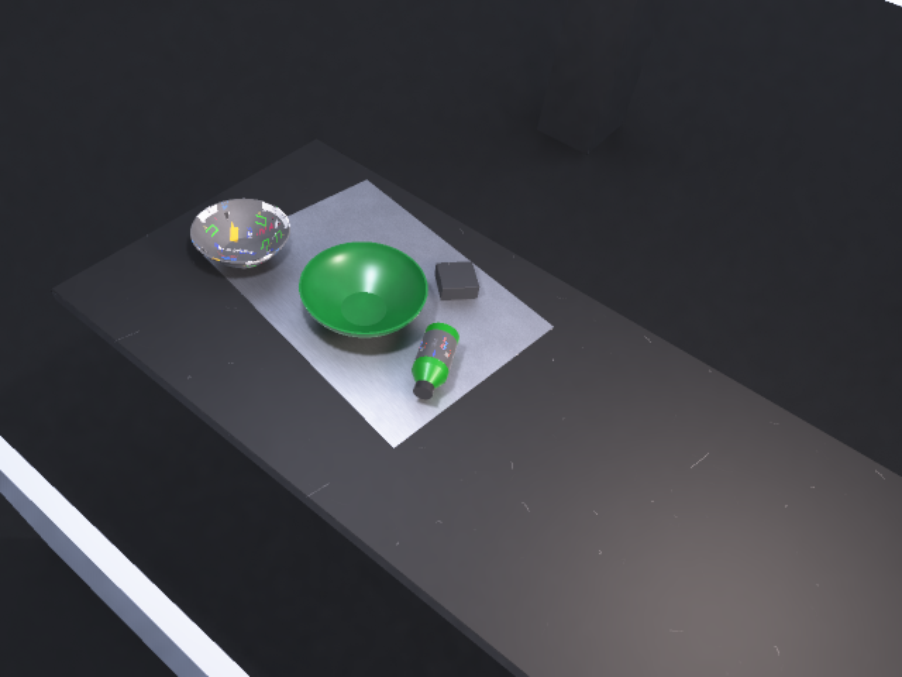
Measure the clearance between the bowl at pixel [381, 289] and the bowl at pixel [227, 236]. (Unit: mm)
56
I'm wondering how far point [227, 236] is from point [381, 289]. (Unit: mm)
290
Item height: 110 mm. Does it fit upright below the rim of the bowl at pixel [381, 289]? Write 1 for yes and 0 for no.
0
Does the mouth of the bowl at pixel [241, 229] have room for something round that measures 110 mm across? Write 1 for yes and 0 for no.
1
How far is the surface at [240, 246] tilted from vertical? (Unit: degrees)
89
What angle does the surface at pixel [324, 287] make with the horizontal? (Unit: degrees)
36
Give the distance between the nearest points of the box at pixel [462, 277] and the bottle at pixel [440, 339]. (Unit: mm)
95
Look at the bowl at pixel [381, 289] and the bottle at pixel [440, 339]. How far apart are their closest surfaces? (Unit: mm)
23
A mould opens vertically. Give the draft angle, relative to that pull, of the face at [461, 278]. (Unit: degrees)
90
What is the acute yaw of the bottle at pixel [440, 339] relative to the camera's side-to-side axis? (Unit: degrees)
76
